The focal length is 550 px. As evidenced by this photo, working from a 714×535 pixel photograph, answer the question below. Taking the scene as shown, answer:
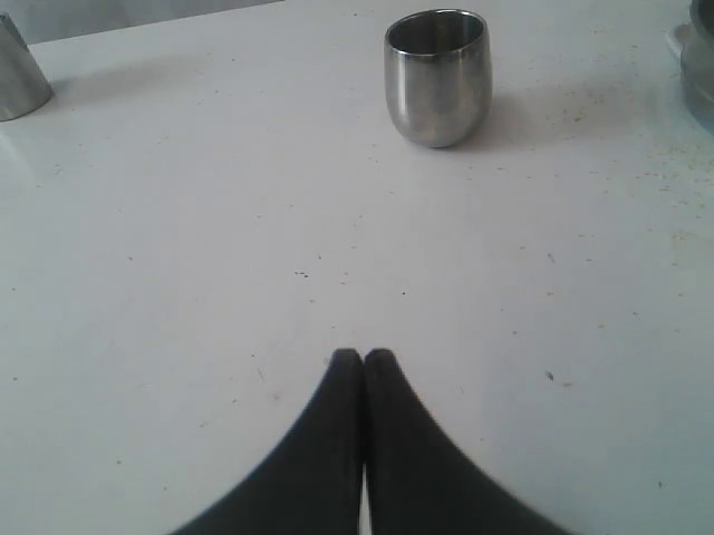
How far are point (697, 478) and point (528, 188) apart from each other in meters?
0.217

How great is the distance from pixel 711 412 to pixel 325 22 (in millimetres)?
607

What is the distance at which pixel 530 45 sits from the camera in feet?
1.882

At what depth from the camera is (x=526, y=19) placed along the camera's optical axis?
622mm

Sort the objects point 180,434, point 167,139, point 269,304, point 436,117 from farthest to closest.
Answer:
point 167,139
point 436,117
point 269,304
point 180,434

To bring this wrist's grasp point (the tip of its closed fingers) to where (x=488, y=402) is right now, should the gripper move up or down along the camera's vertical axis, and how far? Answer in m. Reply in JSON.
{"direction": "down", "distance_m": 0.048}

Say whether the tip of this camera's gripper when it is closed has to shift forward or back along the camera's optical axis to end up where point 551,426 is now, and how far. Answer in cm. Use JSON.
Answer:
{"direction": "forward", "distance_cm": 14.2}

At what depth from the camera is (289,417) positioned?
270mm

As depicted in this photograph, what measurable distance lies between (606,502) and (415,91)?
0.296 m

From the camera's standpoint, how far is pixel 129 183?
19.06 inches

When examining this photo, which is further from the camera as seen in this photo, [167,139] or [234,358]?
[167,139]

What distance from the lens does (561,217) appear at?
37.4 cm

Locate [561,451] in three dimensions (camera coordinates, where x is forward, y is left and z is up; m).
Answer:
(0.252, -0.094, -0.095)

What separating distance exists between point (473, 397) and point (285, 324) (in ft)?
0.392

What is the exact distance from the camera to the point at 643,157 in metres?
0.413

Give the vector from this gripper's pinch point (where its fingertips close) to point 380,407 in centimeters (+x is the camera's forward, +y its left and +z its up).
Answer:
(-2.7, -0.3, 0.4)

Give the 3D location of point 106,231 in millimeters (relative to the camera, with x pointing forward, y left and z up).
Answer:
(436, 196, 9)

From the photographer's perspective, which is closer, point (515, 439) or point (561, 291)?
point (515, 439)

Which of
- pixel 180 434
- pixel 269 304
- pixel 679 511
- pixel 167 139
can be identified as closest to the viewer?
pixel 679 511

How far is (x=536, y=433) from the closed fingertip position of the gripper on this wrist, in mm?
172

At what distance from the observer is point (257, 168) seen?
1.556 feet

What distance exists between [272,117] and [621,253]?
34.2 cm

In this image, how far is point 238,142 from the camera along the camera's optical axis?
0.514 metres

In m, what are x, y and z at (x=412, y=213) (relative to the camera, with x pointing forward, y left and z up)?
(0.398, -0.042, 0.021)

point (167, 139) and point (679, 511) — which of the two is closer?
point (679, 511)

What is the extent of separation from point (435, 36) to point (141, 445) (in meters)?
0.383

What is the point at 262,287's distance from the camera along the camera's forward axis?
0.361m
